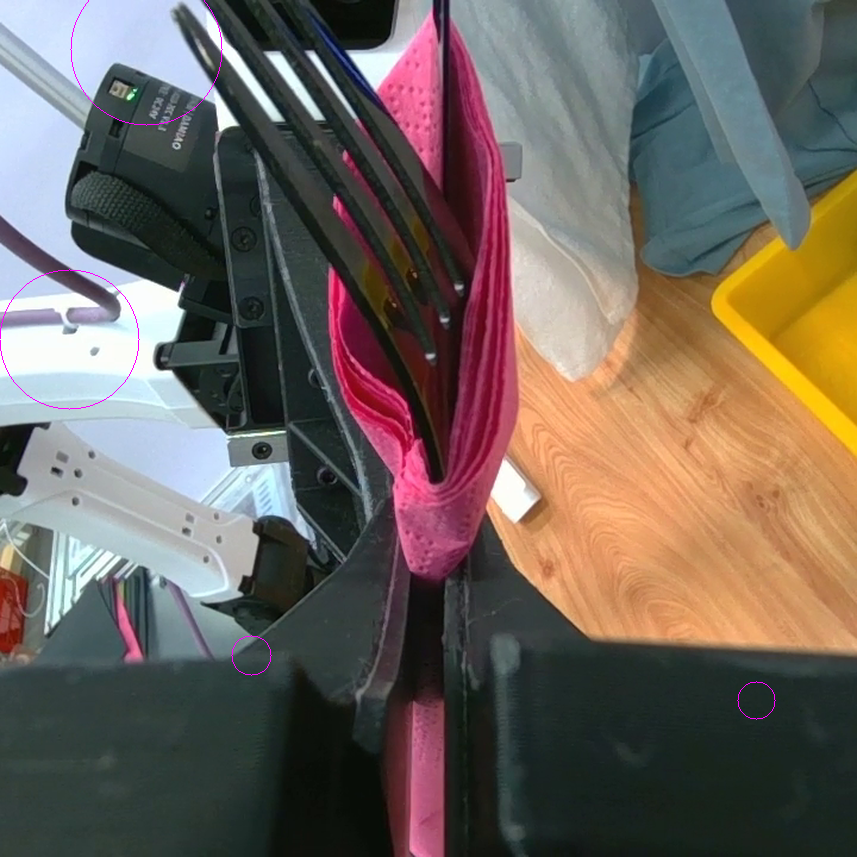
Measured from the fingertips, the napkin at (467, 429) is 0.05 m away.
